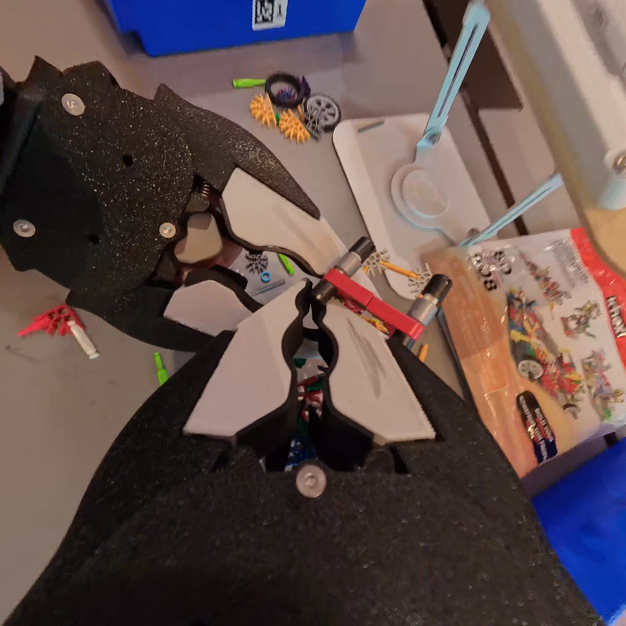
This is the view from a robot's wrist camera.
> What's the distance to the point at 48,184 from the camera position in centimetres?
approximately 8.8 cm
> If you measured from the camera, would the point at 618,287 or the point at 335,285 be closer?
the point at 335,285
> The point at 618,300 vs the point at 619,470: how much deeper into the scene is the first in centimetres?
approximately 8.7 cm
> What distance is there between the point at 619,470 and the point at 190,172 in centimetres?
approximately 44.2 cm
